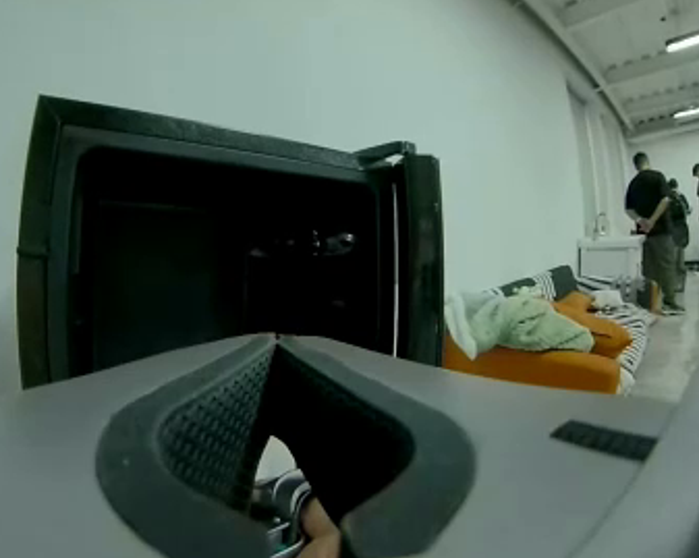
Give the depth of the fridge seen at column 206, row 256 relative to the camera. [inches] about 20.9 in
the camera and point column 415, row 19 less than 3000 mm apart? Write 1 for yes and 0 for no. 1
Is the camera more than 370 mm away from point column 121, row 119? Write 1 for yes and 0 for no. 0
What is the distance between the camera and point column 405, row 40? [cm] about 110.6 cm
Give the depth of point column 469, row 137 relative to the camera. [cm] about 142.8 cm
